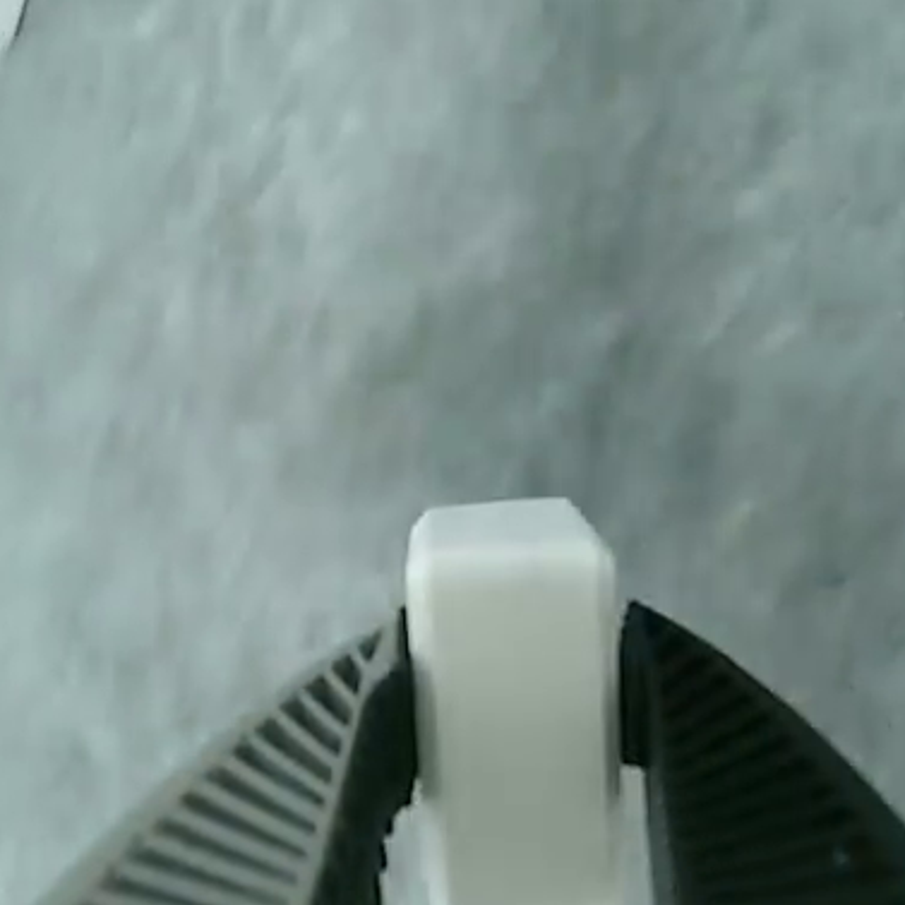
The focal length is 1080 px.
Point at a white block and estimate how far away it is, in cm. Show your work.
Position in the image: (512, 786)
Edge pixels: (418, 760), (619, 757)
Size in pixels = √((619 - 418)² + (760 - 757)²) = 201 px
Real size ≈ 2.2 cm
Distance = focal length × real size / size in pixels = 1080 × 2.2 / 201 = 11.8 cm
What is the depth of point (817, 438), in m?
0.149
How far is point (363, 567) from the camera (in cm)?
17.8
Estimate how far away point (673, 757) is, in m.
0.099
